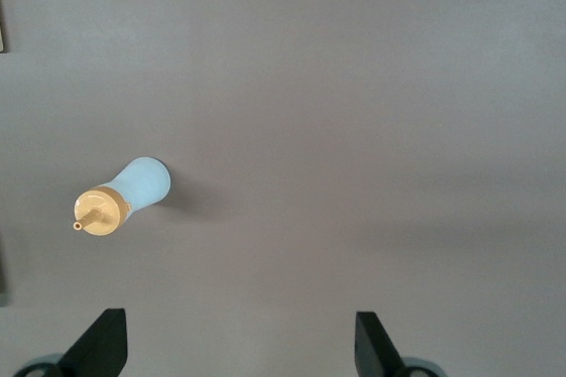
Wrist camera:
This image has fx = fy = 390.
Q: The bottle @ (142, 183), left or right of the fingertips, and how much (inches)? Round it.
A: Left by 6 in
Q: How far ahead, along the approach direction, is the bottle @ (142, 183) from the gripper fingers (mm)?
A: 339 mm
